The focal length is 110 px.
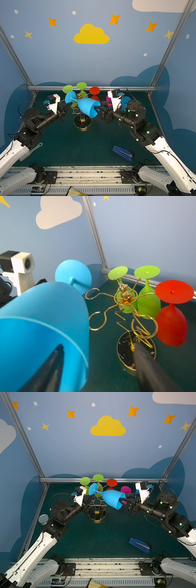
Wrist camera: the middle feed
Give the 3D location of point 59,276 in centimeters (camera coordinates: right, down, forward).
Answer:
(-8.3, -3.6, 23.4)

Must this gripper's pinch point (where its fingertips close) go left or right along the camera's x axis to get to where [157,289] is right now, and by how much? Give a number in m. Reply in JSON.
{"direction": "right", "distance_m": 0.153}

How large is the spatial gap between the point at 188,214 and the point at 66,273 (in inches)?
19.43

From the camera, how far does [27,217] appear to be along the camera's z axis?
1.794 ft

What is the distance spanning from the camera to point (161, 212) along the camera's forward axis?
44.7 cm

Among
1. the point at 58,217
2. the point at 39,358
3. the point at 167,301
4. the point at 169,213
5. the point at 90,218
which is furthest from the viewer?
the point at 90,218

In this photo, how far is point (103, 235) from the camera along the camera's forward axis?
2.527 feet

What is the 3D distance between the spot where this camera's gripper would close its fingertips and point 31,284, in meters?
0.208

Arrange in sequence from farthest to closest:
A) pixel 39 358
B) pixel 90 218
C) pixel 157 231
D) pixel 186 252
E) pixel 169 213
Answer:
pixel 90 218, pixel 157 231, pixel 186 252, pixel 169 213, pixel 39 358

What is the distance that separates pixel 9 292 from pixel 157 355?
53.3 centimetres

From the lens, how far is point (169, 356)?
44.1 centimetres

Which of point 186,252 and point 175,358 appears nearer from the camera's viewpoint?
point 175,358

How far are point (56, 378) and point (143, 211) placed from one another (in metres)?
0.633

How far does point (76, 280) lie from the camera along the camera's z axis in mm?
233

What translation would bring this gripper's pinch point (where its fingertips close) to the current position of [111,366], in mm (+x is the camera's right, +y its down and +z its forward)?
(59, 237, 382)

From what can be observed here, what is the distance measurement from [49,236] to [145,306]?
0.636 metres

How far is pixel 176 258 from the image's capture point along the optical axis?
1.684ft

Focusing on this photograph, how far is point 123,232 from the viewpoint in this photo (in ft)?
2.091

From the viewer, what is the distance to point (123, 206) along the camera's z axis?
1.781 feet

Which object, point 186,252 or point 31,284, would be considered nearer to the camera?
point 31,284

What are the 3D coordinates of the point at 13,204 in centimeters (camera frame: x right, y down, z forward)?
(-40.9, -40.6, 50.0)

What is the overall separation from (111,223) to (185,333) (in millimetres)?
634

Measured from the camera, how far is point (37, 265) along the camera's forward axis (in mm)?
649

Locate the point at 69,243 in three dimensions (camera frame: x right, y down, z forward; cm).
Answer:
(-19.2, -32.1, 72.2)

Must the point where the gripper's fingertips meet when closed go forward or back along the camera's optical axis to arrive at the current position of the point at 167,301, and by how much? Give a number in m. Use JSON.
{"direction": "forward", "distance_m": 0.155}

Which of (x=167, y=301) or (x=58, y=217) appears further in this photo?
(x=58, y=217)

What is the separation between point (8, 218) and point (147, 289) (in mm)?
700
